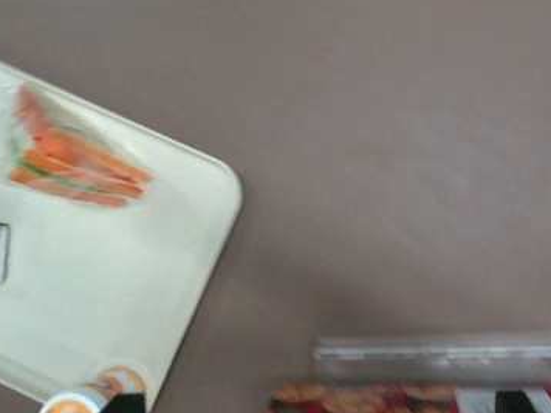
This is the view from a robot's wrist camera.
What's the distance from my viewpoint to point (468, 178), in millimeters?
502 millimeters
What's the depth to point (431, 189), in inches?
20.0 inches
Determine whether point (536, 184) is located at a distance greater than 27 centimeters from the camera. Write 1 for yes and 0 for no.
1
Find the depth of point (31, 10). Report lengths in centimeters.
58.4 centimeters
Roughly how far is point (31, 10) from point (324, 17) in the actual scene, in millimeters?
273 millimeters
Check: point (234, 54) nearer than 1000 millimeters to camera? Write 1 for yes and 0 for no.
1
